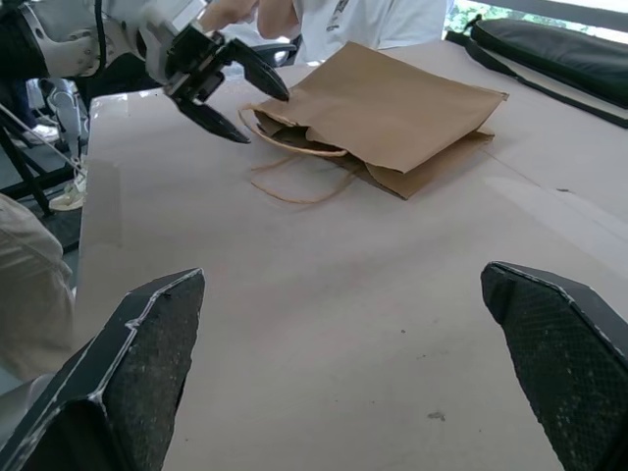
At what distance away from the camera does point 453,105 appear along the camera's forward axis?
389 mm

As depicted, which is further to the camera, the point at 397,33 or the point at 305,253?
the point at 397,33

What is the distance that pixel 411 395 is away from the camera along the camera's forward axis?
0.196 meters

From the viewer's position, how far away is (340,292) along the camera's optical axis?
0.829 ft

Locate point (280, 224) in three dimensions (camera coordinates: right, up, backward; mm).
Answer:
(-23, 10, -310)

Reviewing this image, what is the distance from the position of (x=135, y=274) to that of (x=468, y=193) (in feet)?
0.906

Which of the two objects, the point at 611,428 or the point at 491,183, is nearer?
the point at 611,428

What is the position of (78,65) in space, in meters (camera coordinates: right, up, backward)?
(-0.213, 0.159, -0.354)

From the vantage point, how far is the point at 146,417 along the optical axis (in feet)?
0.219

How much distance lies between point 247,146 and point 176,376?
0.352 meters

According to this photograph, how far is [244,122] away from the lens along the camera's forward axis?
0.448 meters

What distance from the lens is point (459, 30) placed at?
719 millimetres

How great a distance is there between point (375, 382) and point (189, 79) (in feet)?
0.931

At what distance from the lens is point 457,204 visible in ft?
1.061

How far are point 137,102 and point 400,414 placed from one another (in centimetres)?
51.0

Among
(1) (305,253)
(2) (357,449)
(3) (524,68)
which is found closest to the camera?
(2) (357,449)

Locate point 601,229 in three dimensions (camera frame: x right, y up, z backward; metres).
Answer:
(0.224, 0.006, -0.294)

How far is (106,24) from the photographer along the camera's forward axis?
337mm

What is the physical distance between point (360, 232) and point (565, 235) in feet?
0.509

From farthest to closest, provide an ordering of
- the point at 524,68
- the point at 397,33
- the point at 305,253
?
1. the point at 397,33
2. the point at 524,68
3. the point at 305,253

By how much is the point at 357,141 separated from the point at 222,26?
6.41 inches

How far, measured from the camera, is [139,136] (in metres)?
0.442
